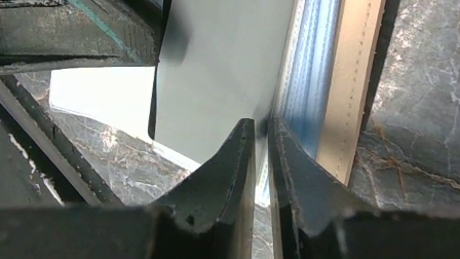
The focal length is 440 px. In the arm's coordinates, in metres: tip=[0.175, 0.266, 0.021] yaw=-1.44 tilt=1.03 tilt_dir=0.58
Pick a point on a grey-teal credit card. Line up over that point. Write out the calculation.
Grey-teal credit card: pixel (228, 34)
Where the gripper would land: (284, 124)
Offset right in the image ≈ -0.015 m
Offset up in the image ≈ 0.032 m
Image right, in the arm's axes = (cos(yaw), sin(yaw)) = (cos(-1.44), sin(-1.44)) = (0.130, -0.991)
Image up, in the arm's axes = (-sin(yaw), cos(yaw)) = (0.991, 0.130)
Move = offset right · image right + offset up · image up = -0.015 · (0.130, -0.991) + 0.032 · (0.991, 0.130) = (0.030, 0.019) m
Goal = tip + move = (0.175, 0.266) + (0.030, 0.019) = (0.205, 0.285) m
Length of the move = √(0.030² + 0.019²) = 0.036 m
Lined up already (within 0.02 m)? 0.036 ≥ 0.02, so no
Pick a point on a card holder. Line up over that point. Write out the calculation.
Card holder: pixel (374, 3)
Where the gripper would land: (284, 124)
Offset right in the image ≈ 0.037 m
Offset up in the image ≈ 0.038 m
Image right, in the arm's axes = (cos(yaw), sin(yaw)) = (cos(-1.44), sin(-1.44)) = (0.130, -0.991)
Image up, in the arm's axes = (-sin(yaw), cos(yaw)) = (0.991, 0.130)
Move = offset right · image right + offset up · image up = 0.037 · (0.130, -0.991) + 0.038 · (0.991, 0.130) = (0.042, -0.032) m
Goal = tip + move = (0.175, 0.266) + (0.042, -0.032) = (0.217, 0.234) m
Length of the move = √(0.042² + (-0.032)²) = 0.053 m
Lined up already (within 0.02 m)? 0.053 ≥ 0.02, so no
